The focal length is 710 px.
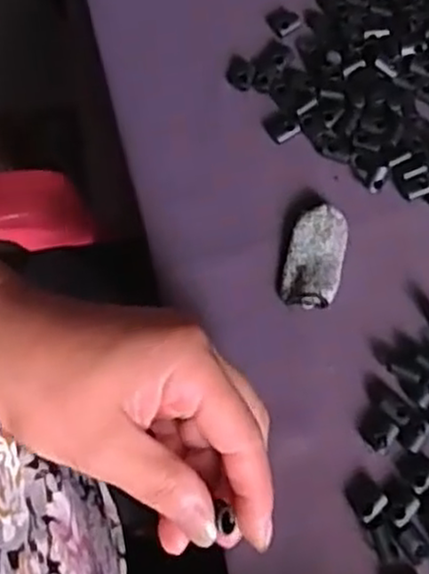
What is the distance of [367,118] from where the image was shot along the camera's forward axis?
365 mm

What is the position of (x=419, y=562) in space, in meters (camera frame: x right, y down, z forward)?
(0.088, 0.116, 0.322)

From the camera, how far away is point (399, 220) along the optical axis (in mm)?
358

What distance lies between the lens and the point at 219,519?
28.8cm

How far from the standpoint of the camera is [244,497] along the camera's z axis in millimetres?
284

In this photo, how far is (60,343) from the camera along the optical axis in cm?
26.8

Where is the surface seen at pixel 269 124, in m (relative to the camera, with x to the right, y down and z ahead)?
(0.030, -0.089, 0.375)

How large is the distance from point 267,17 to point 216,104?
2.44 inches

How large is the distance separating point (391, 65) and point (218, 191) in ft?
0.39

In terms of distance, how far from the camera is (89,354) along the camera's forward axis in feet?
0.87

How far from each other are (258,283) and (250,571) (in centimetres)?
12.6

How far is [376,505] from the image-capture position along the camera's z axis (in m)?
0.33

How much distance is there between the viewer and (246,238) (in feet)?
1.19

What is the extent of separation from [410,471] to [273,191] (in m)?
0.15

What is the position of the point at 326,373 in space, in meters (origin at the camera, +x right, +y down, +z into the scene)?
(0.054, 0.039, 0.346)

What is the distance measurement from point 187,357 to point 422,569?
146mm

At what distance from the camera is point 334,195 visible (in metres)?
0.36
